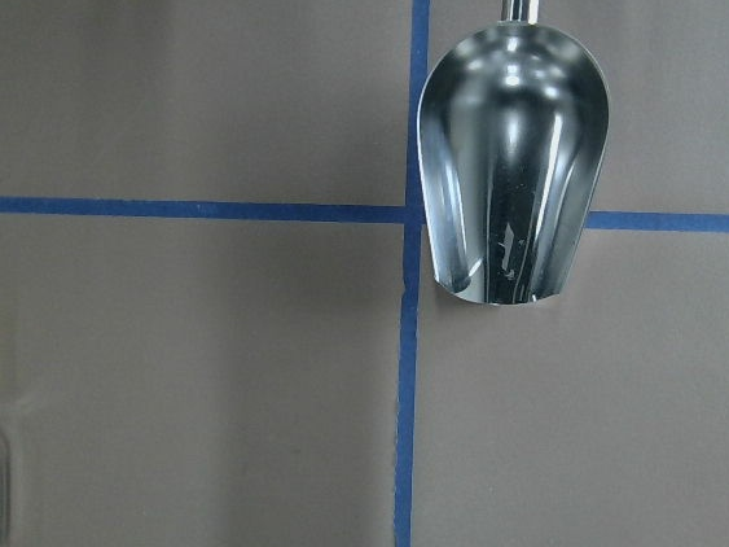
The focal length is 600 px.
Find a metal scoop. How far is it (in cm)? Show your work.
Position in the image: (512, 182)
Edges: (418, 110), (608, 129)
Size in pixels = sqrt((608 - 418)^2 + (129 - 110)^2) = 191 px
Actual size: about 9.6 cm
Depth = focal length * actual size / size in pixels = 600 * 9.6 / 191 = 30.2 cm
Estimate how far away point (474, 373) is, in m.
0.34
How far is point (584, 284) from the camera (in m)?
0.34
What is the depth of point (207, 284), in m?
0.35
